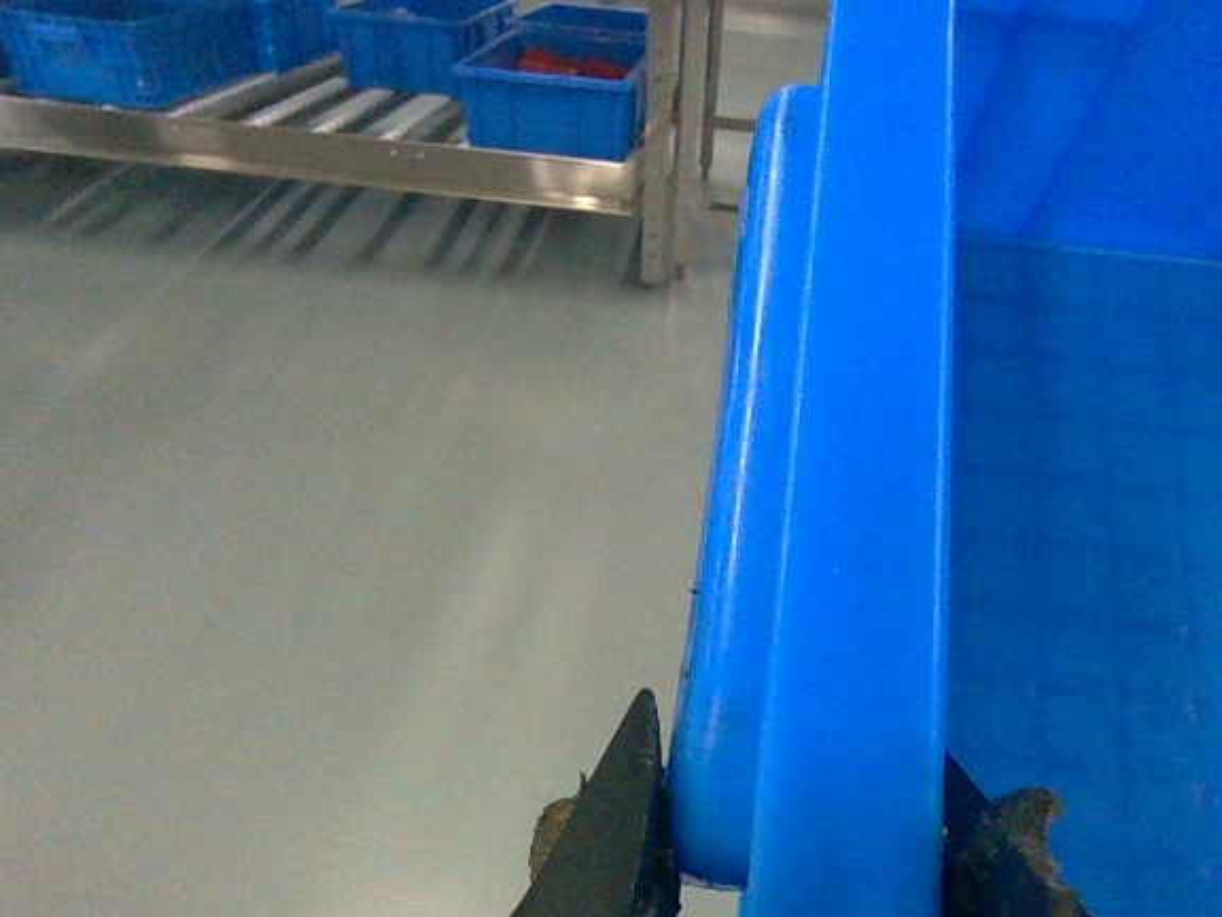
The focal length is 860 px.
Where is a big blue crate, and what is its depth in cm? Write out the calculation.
Location: (559, 115)
Endpoints: (462, 81), (643, 100)
Apparent size = √((643 - 462)² + (100 - 81)²) = 182 px
Real size ≈ 27.9 cm
Depth = focal length × real size / apparent size = 860 × 27.9 / 182 = 131.8 cm
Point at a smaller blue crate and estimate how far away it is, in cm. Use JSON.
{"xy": [397, 43], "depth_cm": 161.1}
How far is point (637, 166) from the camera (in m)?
1.404
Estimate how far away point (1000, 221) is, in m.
0.272
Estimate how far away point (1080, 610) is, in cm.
24.1
